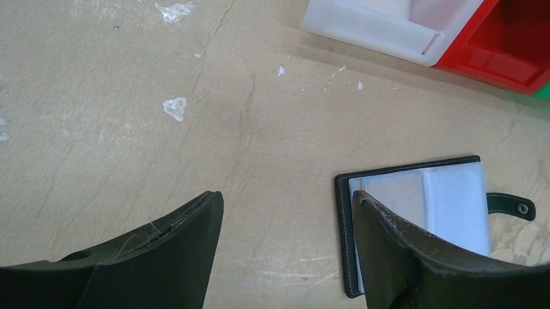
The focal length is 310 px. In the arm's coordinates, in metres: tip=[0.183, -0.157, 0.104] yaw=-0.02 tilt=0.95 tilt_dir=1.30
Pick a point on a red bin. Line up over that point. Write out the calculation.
Red bin: at (527, 31)
Where the gripper would land: (250, 187)
Offset right in the picture ≈ 0.265 m
Offset up in the picture ≈ 0.151 m
Picture right, in the arm's axes = (cos(yaw), sin(yaw)) = (cos(-0.02), sin(-0.02)) = (1.000, -0.020)
Picture up, in the arm's axes = (-sin(yaw), cos(yaw)) = (0.020, 1.000)
Move = offset right × picture right + offset up × picture up = 0.265 × (1.000, -0.020) + 0.151 × (0.020, 1.000) = (0.268, 0.146) m
Target = tip + move = (0.183, -0.157) + (0.268, 0.146) = (0.451, -0.011) m
Distance to move = √(0.268² + 0.146²) = 0.305 m
Lined up to begin with (within 0.02 m)? 0.305 ≥ 0.02, so no
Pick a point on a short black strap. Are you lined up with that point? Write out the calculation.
Short black strap: at (510, 204)
Where the gripper would land: (250, 187)
Offset right in the picture ≈ 0.254 m
Offset up in the picture ≈ -0.019 m
Picture right, in the arm's axes = (cos(yaw), sin(yaw)) = (cos(-0.02), sin(-0.02)) = (1.000, -0.020)
Picture up, in the arm's axes = (-sin(yaw), cos(yaw)) = (0.020, 1.000)
Move = offset right × picture right + offset up × picture up = 0.254 × (1.000, -0.020) + (-0.019) × (0.020, 1.000) = (0.254, -0.024) m
Target = tip + move = (0.183, -0.157) + (0.254, -0.024) = (0.437, -0.181) m
Distance to move = √(0.254² + (-0.024)²) = 0.255 m
Lined up (within 0.02 m)? 0.255 ≥ 0.02, so no
